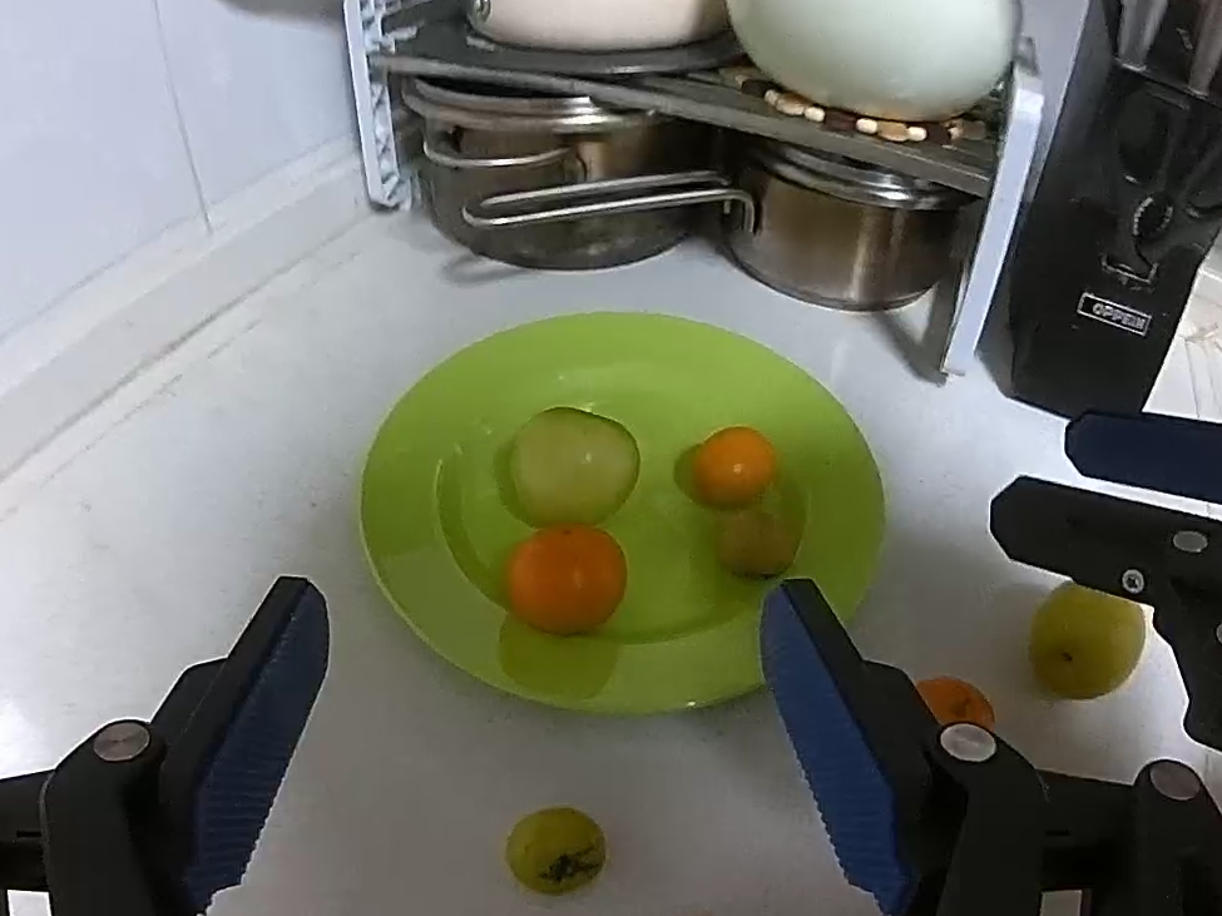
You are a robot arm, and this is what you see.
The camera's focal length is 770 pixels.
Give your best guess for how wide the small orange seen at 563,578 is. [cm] 4.2cm.
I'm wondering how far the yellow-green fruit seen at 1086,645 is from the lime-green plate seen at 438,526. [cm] 25.8cm.
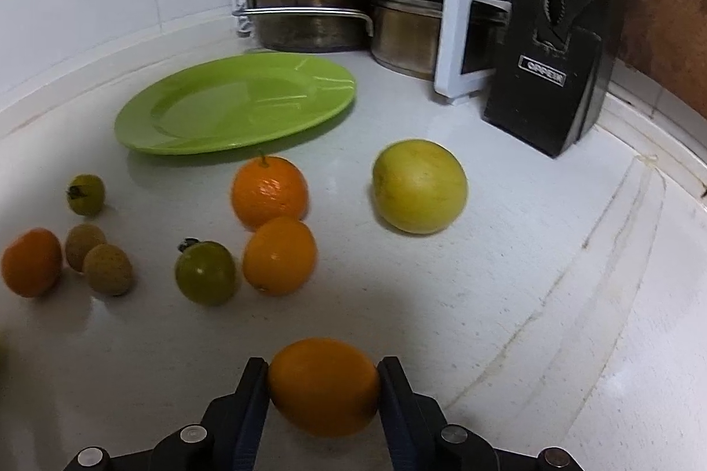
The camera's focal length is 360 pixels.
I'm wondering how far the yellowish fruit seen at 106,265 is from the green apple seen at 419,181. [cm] 15.4cm.
